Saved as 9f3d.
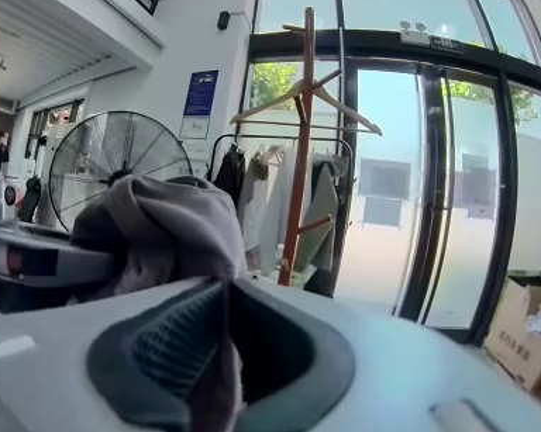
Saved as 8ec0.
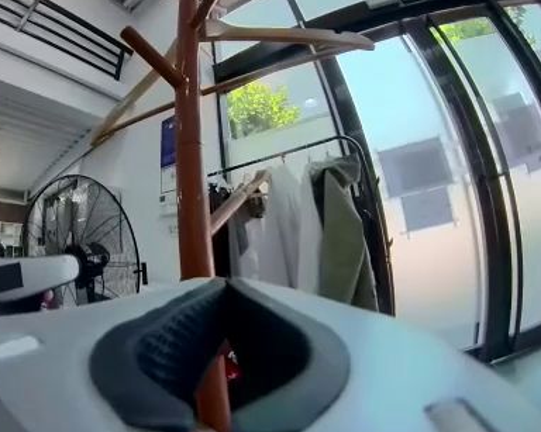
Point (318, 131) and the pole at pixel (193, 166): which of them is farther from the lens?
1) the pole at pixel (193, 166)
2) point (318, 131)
2) point (318, 131)
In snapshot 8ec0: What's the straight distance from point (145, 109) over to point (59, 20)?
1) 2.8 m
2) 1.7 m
2) 1.7 m
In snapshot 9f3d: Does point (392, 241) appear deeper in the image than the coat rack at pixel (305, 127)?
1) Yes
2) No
1) Yes
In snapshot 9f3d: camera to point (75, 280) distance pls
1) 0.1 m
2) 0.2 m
1) 0.1 m
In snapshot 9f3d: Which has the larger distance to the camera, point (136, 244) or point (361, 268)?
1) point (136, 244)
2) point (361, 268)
2) point (361, 268)
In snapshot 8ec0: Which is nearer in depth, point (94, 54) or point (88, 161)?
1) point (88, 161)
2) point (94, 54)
2) point (94, 54)
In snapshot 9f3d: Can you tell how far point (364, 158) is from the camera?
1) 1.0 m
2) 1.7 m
2) 1.7 m
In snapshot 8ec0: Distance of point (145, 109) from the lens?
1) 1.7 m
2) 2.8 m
1) 1.7 m
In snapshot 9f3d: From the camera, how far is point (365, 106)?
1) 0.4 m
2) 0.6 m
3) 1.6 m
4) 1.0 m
3) 1.6 m
